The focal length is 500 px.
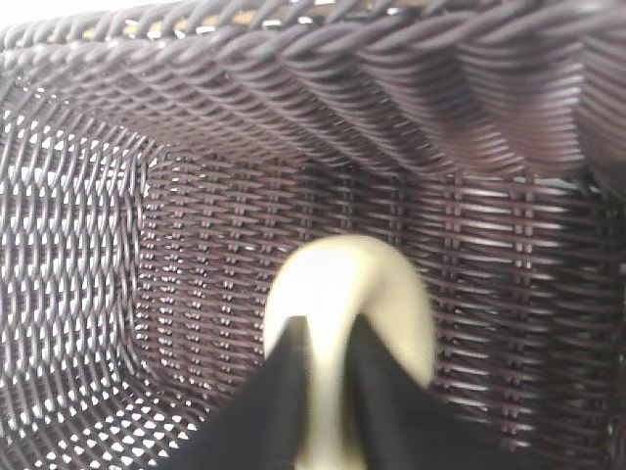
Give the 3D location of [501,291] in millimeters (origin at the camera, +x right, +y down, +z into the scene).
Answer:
(64, 23, 175)

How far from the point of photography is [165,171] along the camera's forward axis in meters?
0.259

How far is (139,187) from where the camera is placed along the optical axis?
26.6 cm

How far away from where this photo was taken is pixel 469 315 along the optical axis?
0.180 meters

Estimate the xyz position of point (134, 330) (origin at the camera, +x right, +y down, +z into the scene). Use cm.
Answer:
(-9.7, 5.6, 26.9)

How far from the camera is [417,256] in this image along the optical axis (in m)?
0.190

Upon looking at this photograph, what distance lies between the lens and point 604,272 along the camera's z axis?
0.160m

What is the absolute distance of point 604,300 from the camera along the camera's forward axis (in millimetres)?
160

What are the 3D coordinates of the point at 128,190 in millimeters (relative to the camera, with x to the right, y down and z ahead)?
(-99, -18, 266)

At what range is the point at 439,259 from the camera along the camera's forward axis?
0.186m

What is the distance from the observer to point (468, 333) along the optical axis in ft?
0.592

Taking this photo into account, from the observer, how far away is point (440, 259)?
0.610 feet
